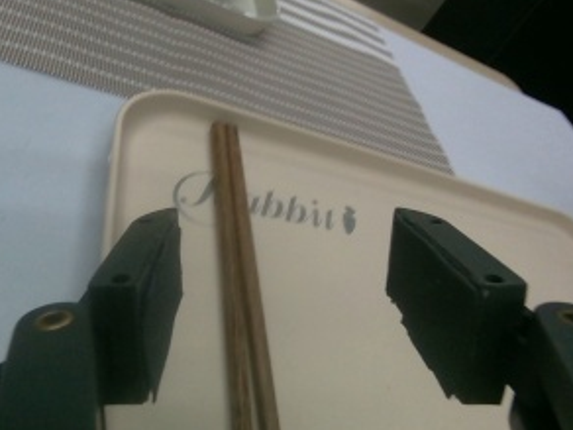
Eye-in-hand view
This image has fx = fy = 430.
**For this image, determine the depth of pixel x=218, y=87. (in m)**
about 0.245m

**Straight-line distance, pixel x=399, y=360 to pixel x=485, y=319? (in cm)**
about 13.1cm

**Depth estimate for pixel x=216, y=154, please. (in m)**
about 0.203m

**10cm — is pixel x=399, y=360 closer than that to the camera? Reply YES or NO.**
NO

